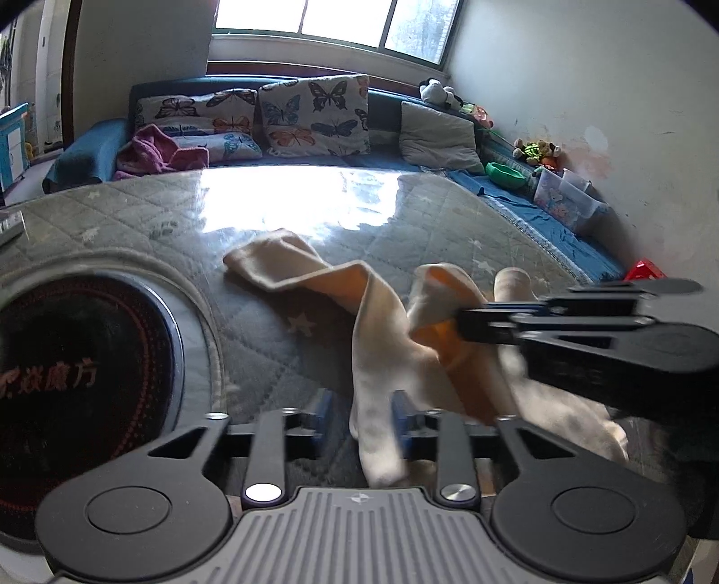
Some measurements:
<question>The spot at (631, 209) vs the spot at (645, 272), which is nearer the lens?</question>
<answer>The nearer one is the spot at (645, 272).</answer>
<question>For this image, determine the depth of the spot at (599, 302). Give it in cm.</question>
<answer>Roughly 14.5 centimeters.</answer>
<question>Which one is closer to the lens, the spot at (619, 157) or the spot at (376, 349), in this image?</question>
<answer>Looks like the spot at (376, 349).</answer>
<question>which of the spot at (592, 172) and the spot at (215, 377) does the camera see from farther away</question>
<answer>The farther one is the spot at (592, 172).</answer>
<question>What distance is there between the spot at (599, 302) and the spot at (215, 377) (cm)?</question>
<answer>Straight line: 22.7 centimeters.</answer>
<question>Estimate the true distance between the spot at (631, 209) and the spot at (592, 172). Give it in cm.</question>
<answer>The distance is about 35.9 centimeters.</answer>
